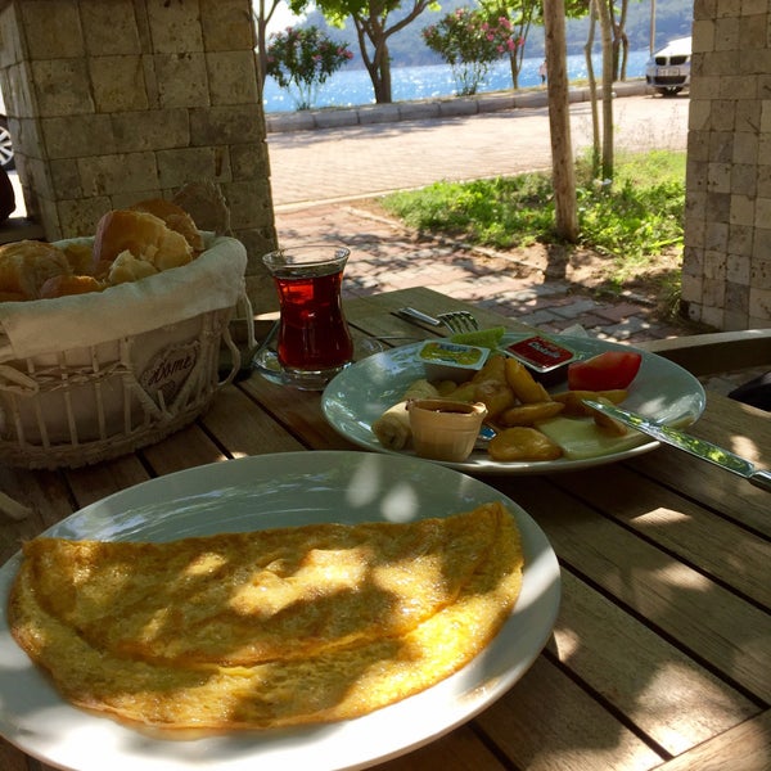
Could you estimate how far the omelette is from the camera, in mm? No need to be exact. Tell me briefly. The omelette sits about 644 mm away.
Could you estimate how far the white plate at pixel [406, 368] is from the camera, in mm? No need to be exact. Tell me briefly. The white plate at pixel [406, 368] sits about 925 mm away.
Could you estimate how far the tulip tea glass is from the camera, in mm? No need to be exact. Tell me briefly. The tulip tea glass sits about 936 mm away.
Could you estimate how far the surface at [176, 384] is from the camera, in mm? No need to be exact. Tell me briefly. The surface at [176, 384] sits about 855 mm away.
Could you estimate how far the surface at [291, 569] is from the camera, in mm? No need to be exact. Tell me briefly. The surface at [291, 569] sits about 678 mm away.
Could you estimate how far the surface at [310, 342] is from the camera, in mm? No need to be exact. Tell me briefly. The surface at [310, 342] sits about 945 mm away.
